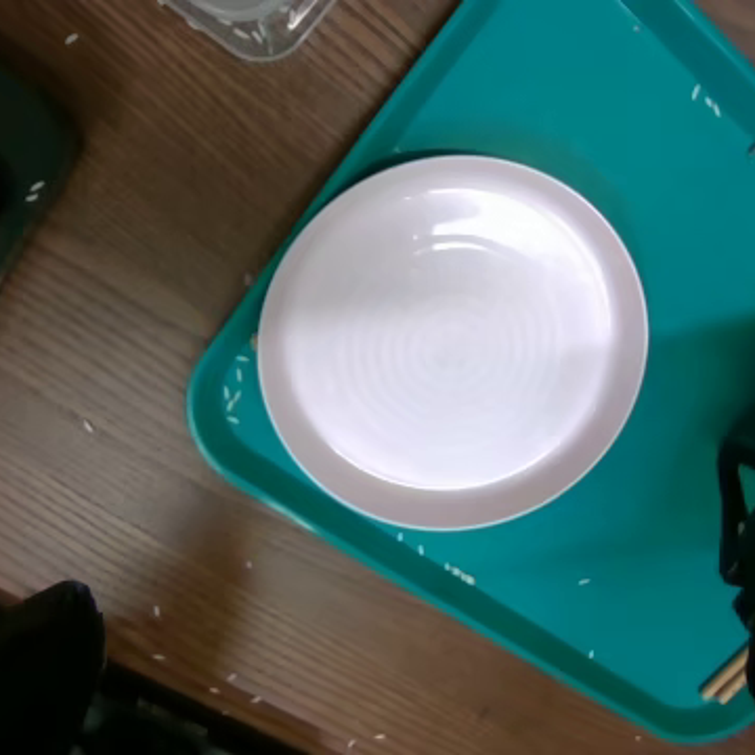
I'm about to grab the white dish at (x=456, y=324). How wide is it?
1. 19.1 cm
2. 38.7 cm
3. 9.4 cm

1

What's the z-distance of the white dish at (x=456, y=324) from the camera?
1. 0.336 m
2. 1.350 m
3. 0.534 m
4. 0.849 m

1

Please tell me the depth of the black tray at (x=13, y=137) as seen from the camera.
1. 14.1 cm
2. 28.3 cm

2

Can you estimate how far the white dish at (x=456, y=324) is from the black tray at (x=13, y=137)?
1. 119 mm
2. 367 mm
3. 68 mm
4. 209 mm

4

